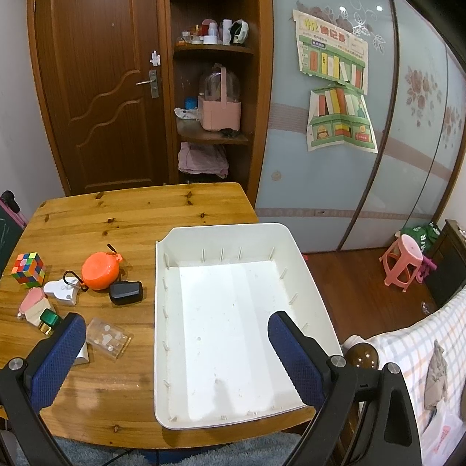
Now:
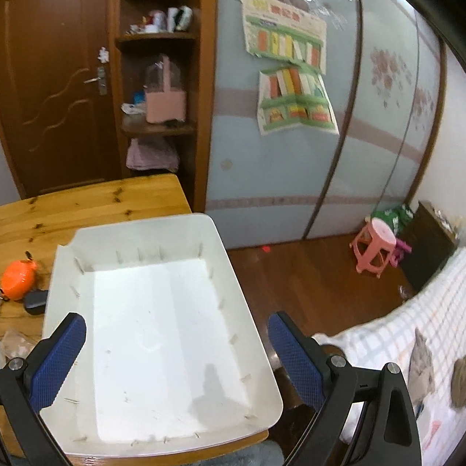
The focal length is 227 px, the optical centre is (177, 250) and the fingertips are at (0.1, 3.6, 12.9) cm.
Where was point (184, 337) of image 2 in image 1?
[263, 327]
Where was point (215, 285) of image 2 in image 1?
[285, 284]
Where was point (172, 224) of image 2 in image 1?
[252, 229]
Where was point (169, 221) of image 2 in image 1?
[251, 226]
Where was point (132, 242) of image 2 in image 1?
[216, 243]
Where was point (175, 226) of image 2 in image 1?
[255, 232]
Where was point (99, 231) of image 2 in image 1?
[188, 231]
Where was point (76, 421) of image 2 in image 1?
[168, 403]
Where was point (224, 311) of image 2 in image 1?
[294, 306]
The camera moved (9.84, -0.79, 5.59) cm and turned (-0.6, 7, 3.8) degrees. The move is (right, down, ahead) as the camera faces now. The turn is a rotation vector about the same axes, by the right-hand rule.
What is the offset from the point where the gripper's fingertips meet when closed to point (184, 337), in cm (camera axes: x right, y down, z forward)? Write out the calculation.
In image 1: (263, 327)
Lens distortion: too large to triangulate
Estimated depth: about 30.6 cm
Right of the camera: about 1.0 cm
Down from the camera: about 12.4 cm
Offset = (right, down, depth) - fingertips = (1.0, 12.4, 30.6) - (0.1, 3.6, 12.9) = (0.9, 8.8, 17.7) cm
Between the fingers? no
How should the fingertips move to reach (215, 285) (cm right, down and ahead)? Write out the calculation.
In image 1: (285, 284)
Lens distortion: too large to triangulate
Estimated depth: about 35.0 cm
Right of the camera: about 5.9 cm
Down from the camera: about 5.6 cm
Offset = (right, down, depth) - fingertips = (5.9, 5.6, 35.0) - (0.1, 3.6, 12.9) = (5.8, 2.0, 22.1) cm
Between the fingers? no
